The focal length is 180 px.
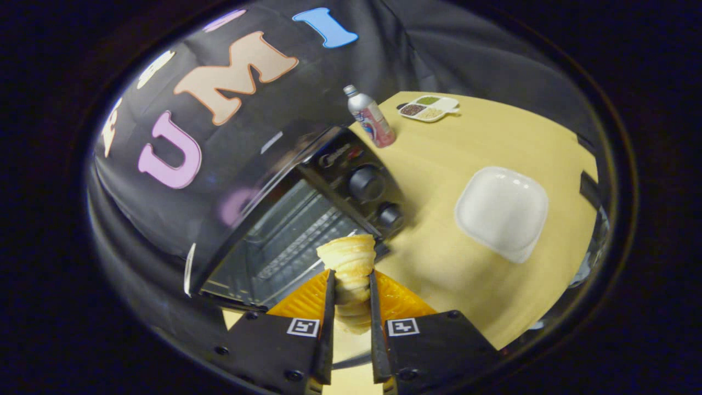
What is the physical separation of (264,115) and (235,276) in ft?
1.808

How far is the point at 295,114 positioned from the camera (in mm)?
528

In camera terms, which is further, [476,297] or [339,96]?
[339,96]

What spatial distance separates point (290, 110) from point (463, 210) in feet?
1.991

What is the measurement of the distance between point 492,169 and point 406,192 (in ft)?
0.546

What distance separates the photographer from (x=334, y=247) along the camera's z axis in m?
0.138

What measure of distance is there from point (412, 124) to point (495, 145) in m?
0.240

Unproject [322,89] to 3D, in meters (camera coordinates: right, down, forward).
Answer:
(-0.117, -0.469, 0.503)

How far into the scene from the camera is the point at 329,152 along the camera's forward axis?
139 mm

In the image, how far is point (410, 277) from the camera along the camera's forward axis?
0.749ft

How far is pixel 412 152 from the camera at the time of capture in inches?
14.34

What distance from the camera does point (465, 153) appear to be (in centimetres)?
28.9

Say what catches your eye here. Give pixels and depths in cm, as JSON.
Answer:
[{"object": "bottle", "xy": [370, 116], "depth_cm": 36.6}]

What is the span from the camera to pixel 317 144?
0.142 meters

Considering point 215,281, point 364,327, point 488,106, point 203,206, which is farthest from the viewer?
point 203,206

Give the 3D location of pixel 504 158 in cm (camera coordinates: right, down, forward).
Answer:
(28.0, -10.0, 23.7)

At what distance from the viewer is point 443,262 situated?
21.7cm

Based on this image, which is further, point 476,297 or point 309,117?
point 309,117
